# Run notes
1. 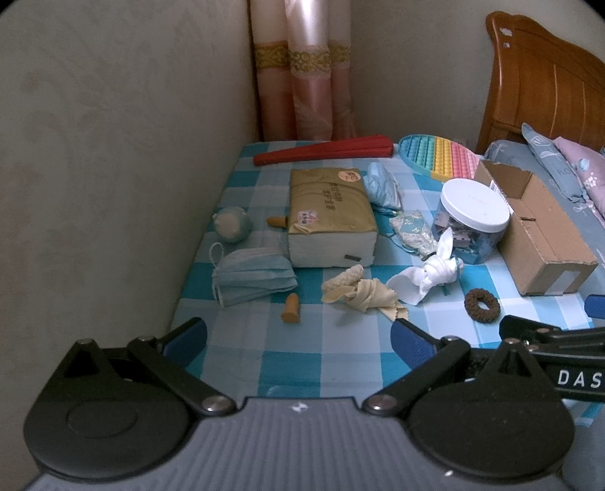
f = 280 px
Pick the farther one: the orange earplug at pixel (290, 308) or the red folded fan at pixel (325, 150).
The red folded fan.
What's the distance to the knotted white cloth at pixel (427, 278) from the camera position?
0.275 metres.
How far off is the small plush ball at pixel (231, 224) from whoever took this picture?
0.331 metres.
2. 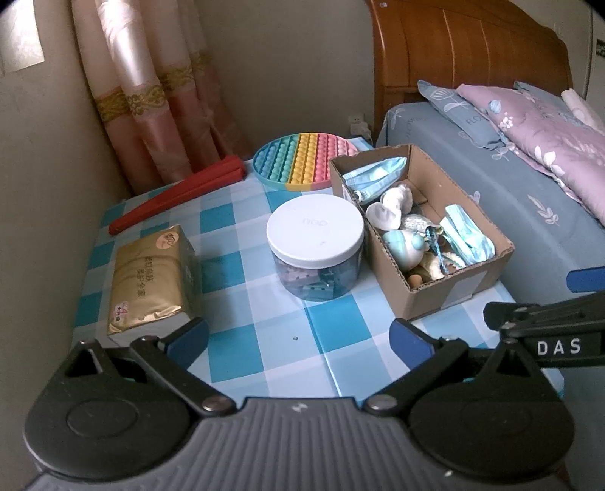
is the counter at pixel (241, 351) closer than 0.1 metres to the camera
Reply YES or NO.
NO.
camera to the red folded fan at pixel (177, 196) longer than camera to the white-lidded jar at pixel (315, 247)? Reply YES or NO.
YES.
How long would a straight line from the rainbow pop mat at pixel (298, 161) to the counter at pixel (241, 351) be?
0.344 metres.
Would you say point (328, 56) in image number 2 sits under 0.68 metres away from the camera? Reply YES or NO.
NO.
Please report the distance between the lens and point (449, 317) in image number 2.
0.262 metres.
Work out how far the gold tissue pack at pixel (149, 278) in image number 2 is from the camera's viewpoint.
0.264 metres.
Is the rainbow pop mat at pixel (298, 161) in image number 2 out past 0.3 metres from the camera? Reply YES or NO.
YES.
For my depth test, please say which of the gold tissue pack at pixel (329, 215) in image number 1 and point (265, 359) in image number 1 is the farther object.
The gold tissue pack at pixel (329, 215) in image number 1.
